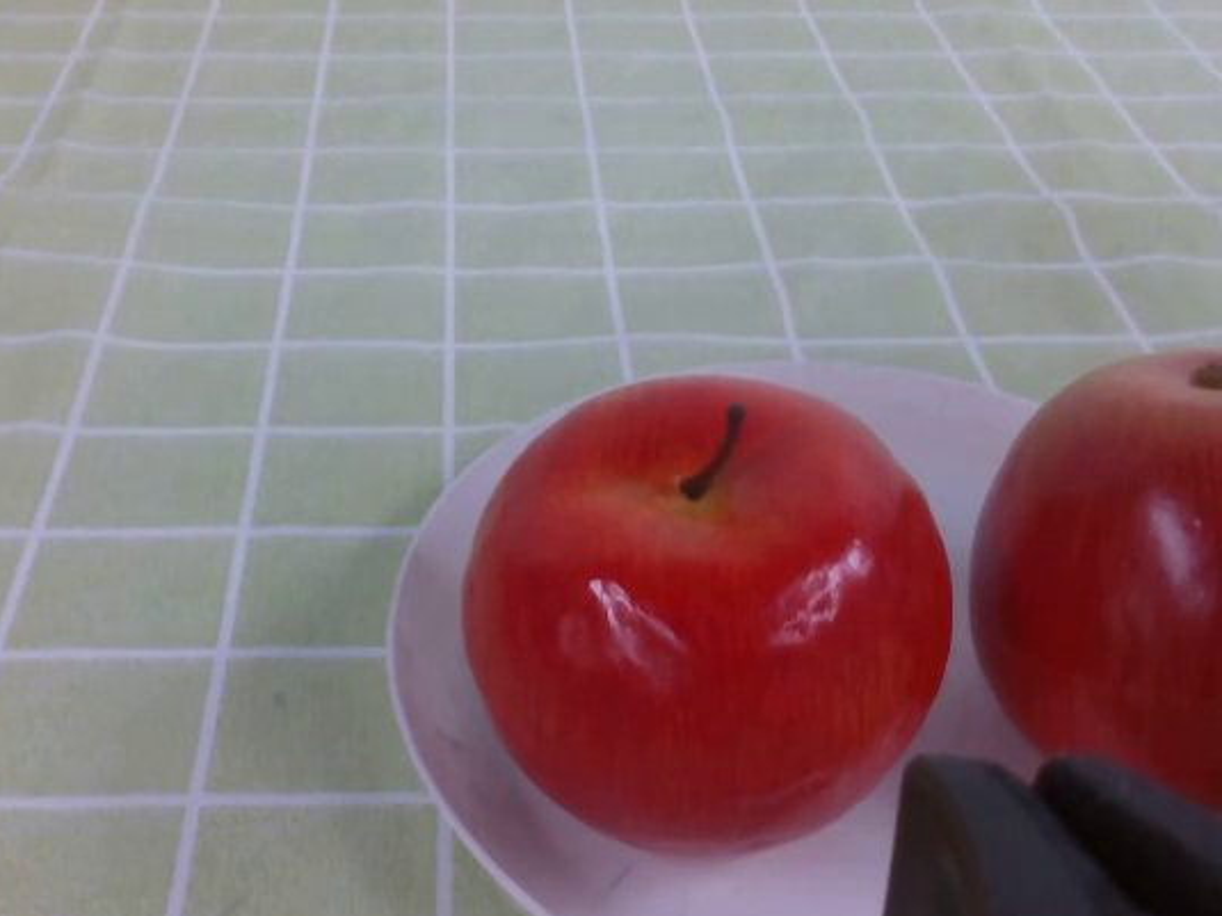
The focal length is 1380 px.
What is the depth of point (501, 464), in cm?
31.7
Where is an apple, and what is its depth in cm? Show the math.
Position in the image: (706, 595)
Edges: (464, 614), (951, 614)
Span in the image = 951 − 464 = 487 px
Actual span ≈ 7.9 cm
Depth = focal length × actual span / span in the image = 1380 × 7.9 / 487 = 22.4 cm
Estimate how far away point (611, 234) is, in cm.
43.1
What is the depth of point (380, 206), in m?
0.44
